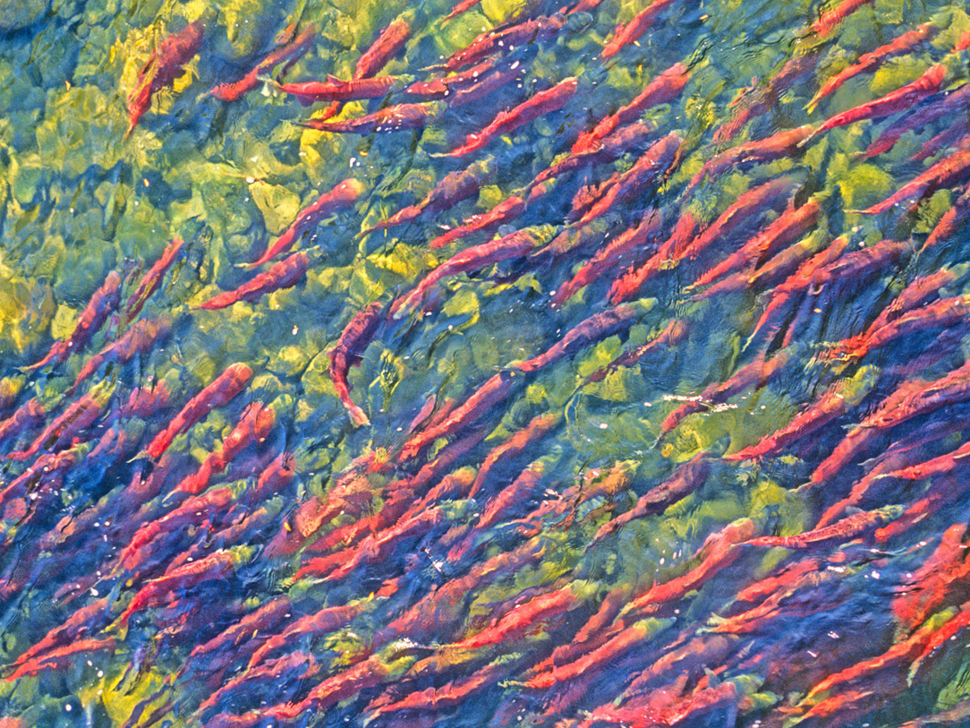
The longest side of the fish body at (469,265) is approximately 59 cm.
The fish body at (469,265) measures 8 cm across.
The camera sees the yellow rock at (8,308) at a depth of 414 cm.
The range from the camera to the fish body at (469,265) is 387 cm.
